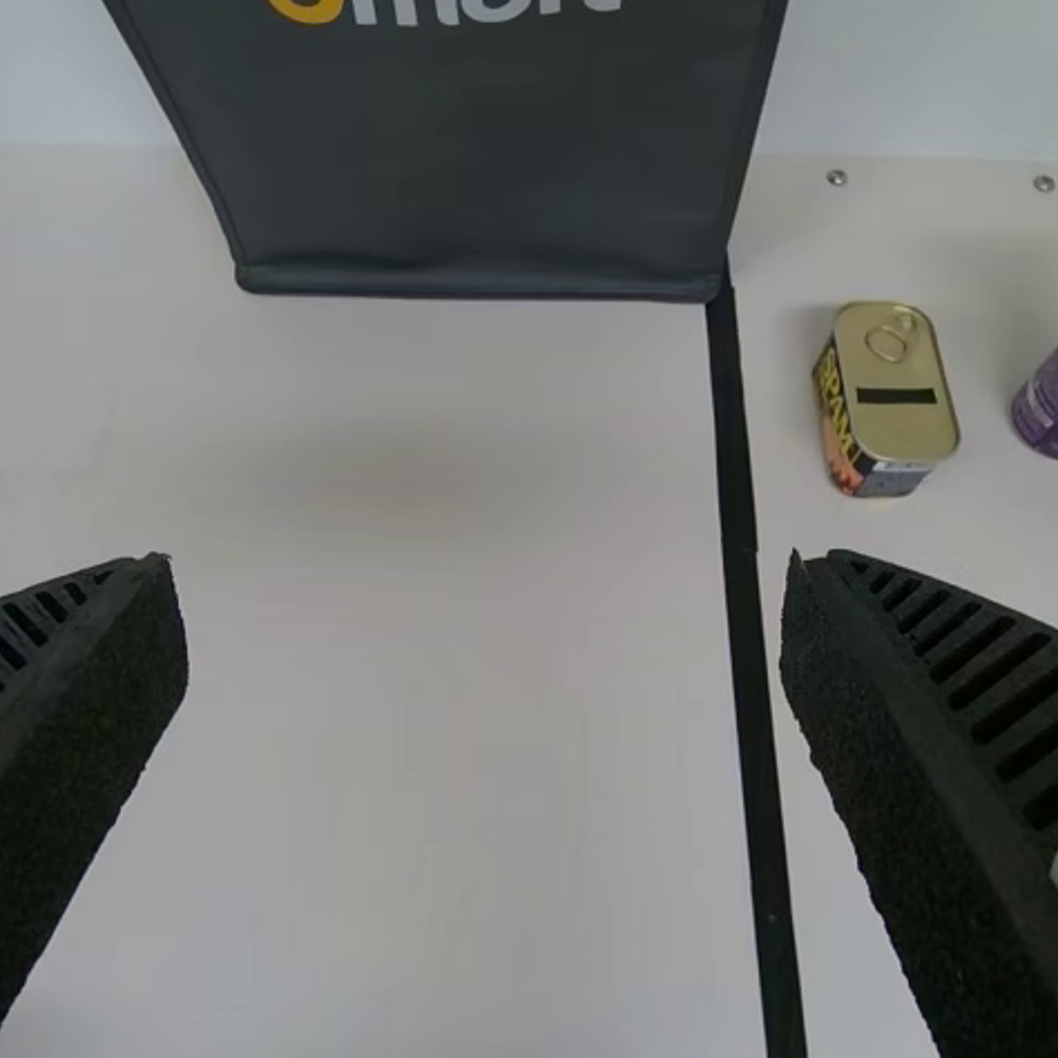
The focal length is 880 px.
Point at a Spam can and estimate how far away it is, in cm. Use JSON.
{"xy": [885, 398], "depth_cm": 46.4}
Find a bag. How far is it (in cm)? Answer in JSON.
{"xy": [393, 141], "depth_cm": 44.8}
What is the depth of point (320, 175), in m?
0.468
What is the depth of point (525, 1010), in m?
0.382
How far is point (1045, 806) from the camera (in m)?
0.071
